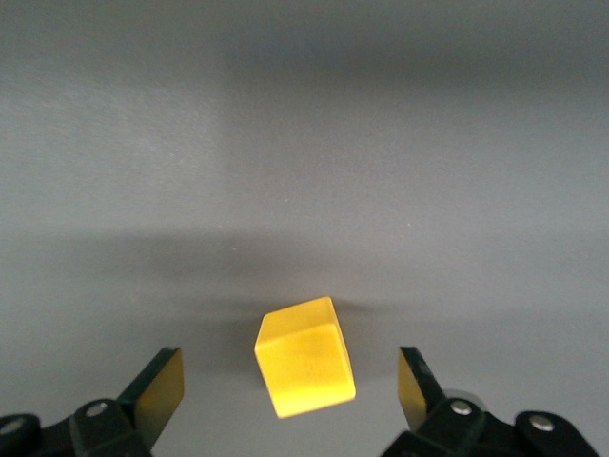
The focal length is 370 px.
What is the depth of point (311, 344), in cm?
20.8
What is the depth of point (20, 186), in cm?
24.5
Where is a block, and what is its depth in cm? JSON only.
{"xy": [304, 357], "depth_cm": 20.8}
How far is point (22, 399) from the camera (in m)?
0.27
